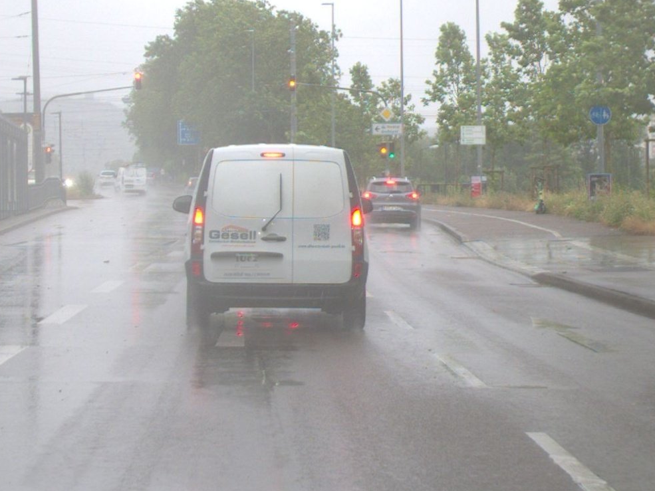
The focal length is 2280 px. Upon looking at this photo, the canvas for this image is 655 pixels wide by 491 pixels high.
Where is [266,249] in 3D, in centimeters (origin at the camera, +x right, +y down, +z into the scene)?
(-56, 4, 2088)

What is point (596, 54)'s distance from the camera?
2701 inches

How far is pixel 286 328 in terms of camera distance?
20.9m

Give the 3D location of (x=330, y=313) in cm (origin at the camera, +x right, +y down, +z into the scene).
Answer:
(3, 62, 2094)

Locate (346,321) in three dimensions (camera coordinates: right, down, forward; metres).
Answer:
(0.18, 0.69, 20.95)

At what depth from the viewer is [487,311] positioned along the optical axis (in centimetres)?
2509

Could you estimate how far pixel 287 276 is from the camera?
20.8 metres

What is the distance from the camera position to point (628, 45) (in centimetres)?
5753

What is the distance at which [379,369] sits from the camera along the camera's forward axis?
17532mm

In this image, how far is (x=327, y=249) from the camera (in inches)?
823

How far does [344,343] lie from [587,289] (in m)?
9.38

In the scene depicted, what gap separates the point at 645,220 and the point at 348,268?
30.9m

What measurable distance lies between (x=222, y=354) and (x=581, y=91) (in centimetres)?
5109

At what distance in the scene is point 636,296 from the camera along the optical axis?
2745cm

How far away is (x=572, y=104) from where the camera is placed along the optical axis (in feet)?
226

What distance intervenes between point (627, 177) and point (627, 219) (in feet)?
31.2

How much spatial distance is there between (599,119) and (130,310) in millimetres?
49853

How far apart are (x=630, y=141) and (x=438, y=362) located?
45998 mm
